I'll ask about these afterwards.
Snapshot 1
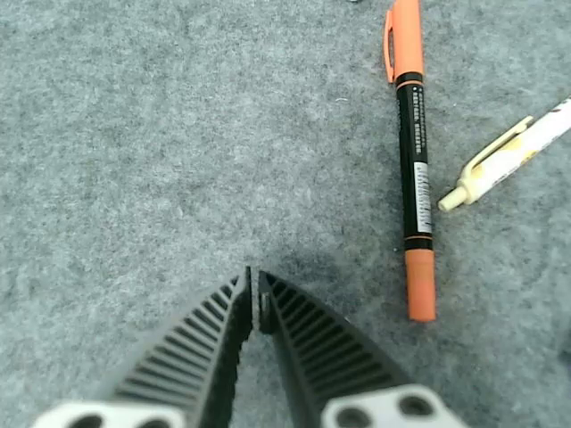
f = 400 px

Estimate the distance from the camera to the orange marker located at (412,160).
I'd estimate 15.8 cm.
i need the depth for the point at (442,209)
Looks like 16.3 cm.
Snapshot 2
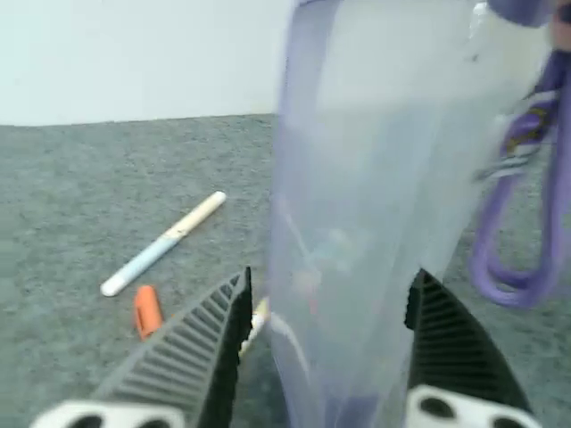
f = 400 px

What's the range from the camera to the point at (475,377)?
It's 8.2 cm away.
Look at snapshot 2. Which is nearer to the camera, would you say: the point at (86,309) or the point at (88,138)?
The point at (86,309) is nearer the lens.
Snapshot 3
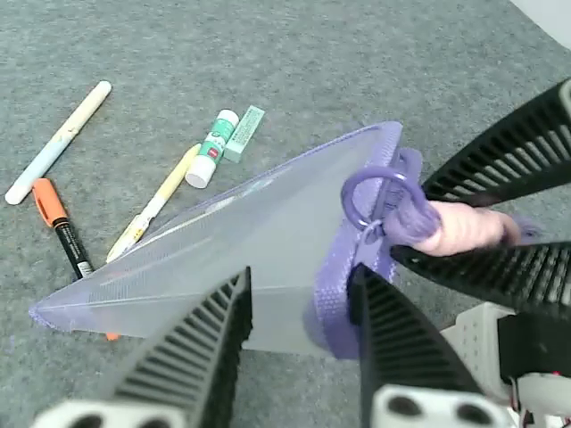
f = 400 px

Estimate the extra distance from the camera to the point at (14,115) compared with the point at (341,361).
The gap is 4.6 cm.
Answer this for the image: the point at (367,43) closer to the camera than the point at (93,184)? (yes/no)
No.
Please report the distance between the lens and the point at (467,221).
Around 13.2 cm.
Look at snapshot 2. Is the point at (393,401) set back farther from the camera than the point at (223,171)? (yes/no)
No.
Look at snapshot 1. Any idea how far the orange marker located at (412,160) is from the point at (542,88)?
Straight line: 7.6 cm.
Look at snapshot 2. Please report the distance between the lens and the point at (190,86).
It's about 47.4 cm away.
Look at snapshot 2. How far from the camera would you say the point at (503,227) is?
41.4 cm from the camera.
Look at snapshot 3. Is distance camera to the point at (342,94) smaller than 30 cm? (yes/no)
No.
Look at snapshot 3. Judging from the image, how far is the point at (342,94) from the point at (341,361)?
It comes to 28.0 cm.
